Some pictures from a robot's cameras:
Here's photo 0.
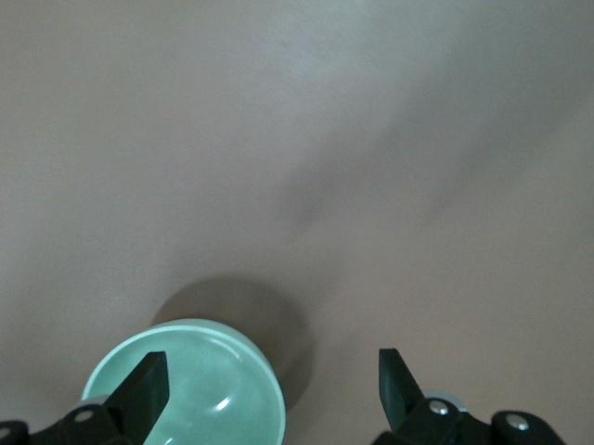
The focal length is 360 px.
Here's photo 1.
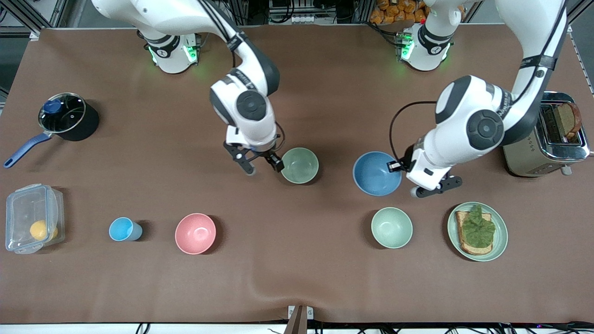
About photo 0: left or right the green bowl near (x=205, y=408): left
